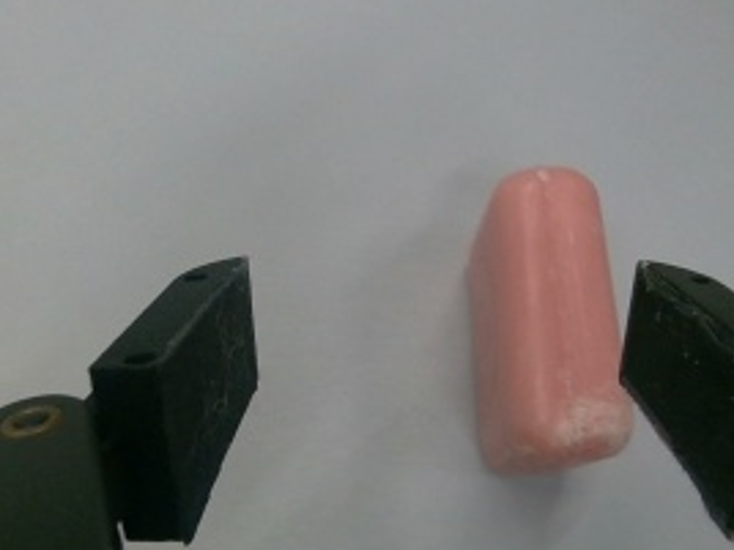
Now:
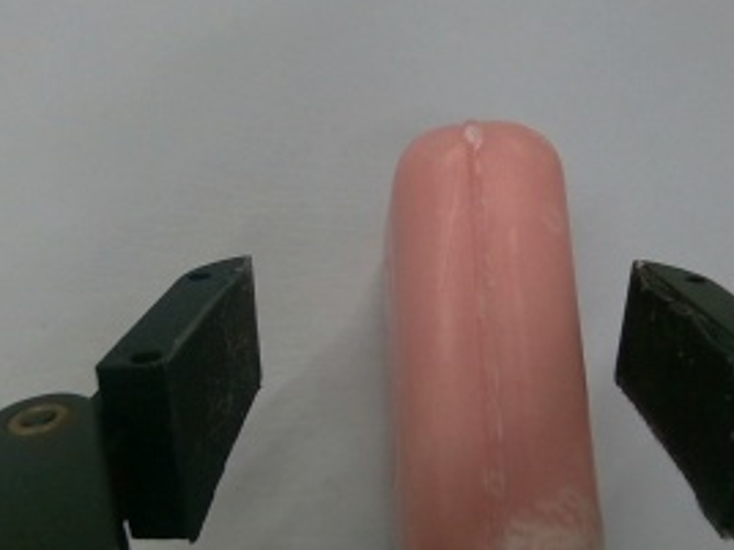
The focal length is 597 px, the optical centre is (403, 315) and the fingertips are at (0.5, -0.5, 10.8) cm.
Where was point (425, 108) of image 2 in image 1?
[492, 162]
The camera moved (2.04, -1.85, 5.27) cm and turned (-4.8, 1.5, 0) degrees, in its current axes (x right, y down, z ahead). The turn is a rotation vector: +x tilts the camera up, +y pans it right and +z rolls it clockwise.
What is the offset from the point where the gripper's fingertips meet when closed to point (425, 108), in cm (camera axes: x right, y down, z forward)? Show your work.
In image 1: (492, 162)
Lens distortion: small
Corrected for the turn = (492, 162) rotated by (4.8, -1.5, 0) degrees = (478, 108)
Shift in x = 478 − 425 = 53 px
Pixels from centre = 478 − 403 = 75 px
Depth = (focal length × move right − pixels from centre × move ahead) / shift = (597 × 2.04 − 75 × 5.27) / 53 = (1217.88 − 395.25) / 53 = 822.63 / 53 = 15.5 cm
Right of the camera = (x − centre x) × depth / focal length = (425 − 403) × 15.5 / 597 = 0.6 cm
Down from the camera = (y − centre y) × depth / focal length = (108 − 315) × 15.5 / 597 = -5.4 cm
From the fingertips = (right, down, depth) − fingertips = (0.6, -5.4, 15.5) − (0.5, -0.5, 10.8) = (0.1, -4.9, 4.7) cm
Is that point where the fingertips would close? no
